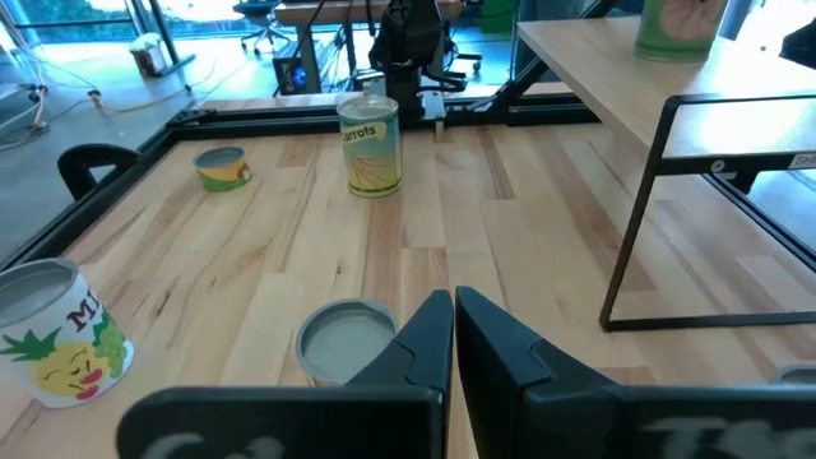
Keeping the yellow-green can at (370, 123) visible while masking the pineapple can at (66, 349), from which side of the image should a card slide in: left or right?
Left.
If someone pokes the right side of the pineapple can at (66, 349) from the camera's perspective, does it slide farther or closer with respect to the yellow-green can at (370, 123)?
Farther.
